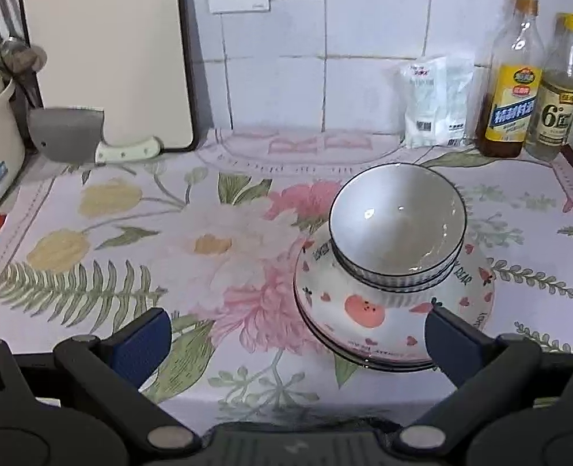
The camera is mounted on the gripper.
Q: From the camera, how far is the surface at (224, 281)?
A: Roughly 18.6 inches from the viewpoint.
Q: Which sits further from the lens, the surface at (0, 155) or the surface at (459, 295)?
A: Probably the surface at (0, 155).
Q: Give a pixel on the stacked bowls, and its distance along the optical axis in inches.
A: (395, 226), 15.3 inches
